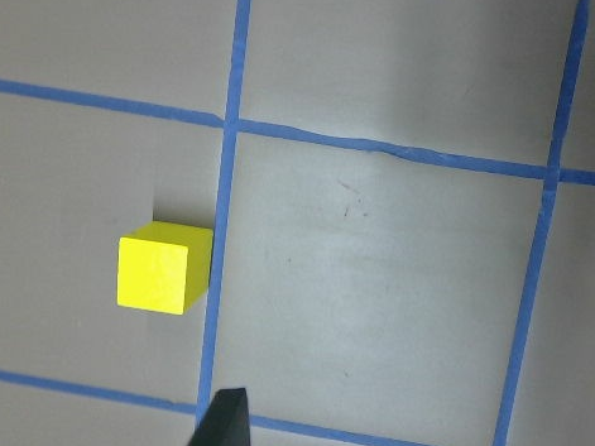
Q: how wide would u say the block at x=164, y=258 is
In cm, please. Tell me briefly.
A: Probably around 6.7 centimeters.
Q: If I'm looking through this camera, how far away is the block at x=164, y=258, in cm? Tell me briefly.
A: 40.9 centimeters, roughly.
